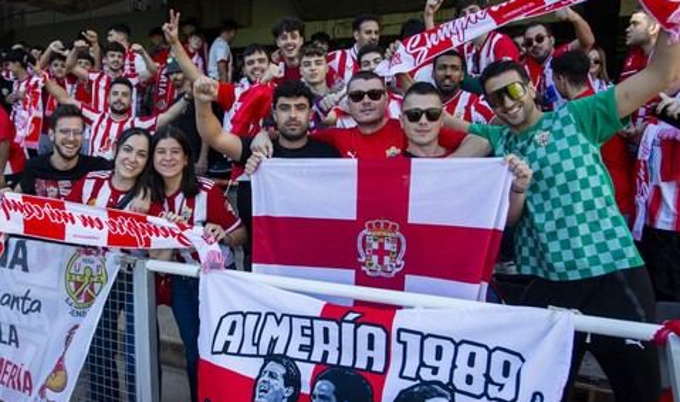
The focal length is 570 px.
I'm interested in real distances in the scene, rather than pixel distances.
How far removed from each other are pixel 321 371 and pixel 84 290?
5.07 feet

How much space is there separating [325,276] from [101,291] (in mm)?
1184

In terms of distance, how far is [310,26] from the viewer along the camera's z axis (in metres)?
12.6

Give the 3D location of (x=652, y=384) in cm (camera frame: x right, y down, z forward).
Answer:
(119, 70, 211)

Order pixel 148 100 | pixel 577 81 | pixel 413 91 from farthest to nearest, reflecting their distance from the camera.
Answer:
pixel 148 100 → pixel 577 81 → pixel 413 91

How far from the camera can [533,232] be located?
7.70 ft

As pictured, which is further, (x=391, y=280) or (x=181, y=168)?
(x=181, y=168)

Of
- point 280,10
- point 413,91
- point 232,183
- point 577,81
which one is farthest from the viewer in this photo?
point 280,10

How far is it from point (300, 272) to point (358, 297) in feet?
1.90

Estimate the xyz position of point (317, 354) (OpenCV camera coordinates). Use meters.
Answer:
(-0.08, 0.58, 2.15)

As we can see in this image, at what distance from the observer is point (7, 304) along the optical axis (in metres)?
3.36

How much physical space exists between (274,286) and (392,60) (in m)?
1.35

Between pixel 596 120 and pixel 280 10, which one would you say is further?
pixel 280 10

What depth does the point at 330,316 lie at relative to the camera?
2141 mm

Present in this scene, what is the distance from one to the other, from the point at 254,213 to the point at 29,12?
49.5 ft

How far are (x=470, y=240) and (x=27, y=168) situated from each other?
3.03 m

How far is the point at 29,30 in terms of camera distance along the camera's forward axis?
16.0 meters

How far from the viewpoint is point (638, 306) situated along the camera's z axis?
2.15 metres

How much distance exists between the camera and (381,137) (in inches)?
121

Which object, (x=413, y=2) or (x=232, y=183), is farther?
(x=413, y=2)

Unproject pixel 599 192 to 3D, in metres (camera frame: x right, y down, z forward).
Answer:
(1.01, -0.03, 2.18)

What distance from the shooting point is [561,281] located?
225cm

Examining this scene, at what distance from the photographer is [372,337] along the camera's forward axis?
2055 millimetres
